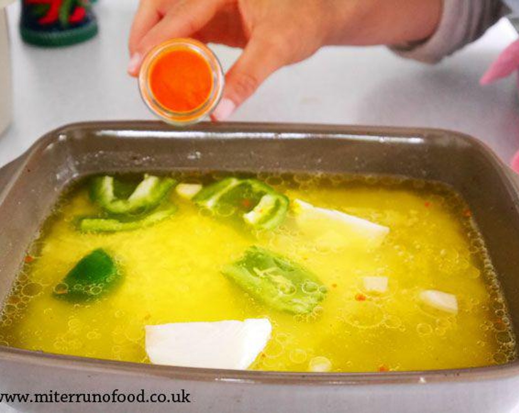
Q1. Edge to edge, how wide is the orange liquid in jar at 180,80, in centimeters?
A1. Just about 4.0 centimeters.

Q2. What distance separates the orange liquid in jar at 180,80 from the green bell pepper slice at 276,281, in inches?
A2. That's roughly 5.5 inches.

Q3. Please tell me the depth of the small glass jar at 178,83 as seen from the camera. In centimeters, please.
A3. Depth: 64.9 centimeters.

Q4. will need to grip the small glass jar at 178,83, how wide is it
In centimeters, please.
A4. Best guess: 5.1 centimeters.

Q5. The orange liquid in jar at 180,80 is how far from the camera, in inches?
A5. 25.6 inches.

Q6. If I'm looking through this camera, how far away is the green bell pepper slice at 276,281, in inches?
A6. Approximately 23.7 inches.

